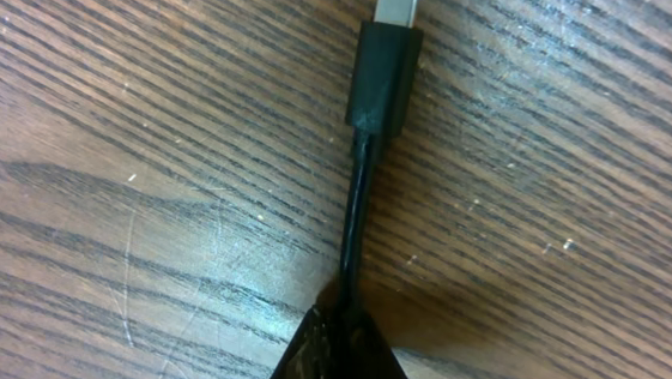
what is distance of pixel column 106, row 154 to the camera I'd estimate 9.4 cm.
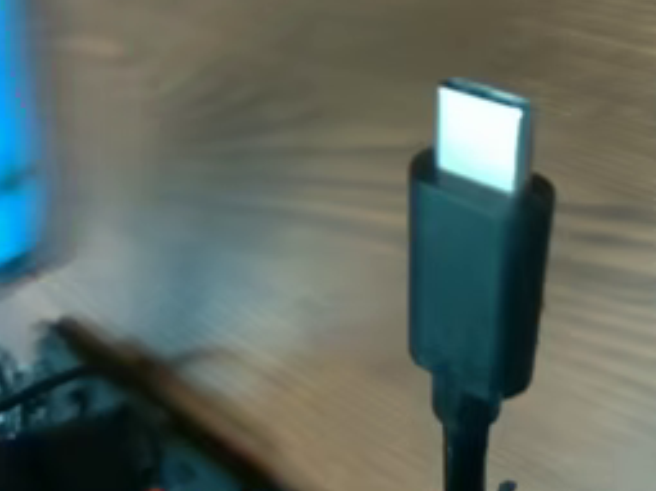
what is distance of pixel column 515, row 168 to the camera I'd estimate 8.1 cm.
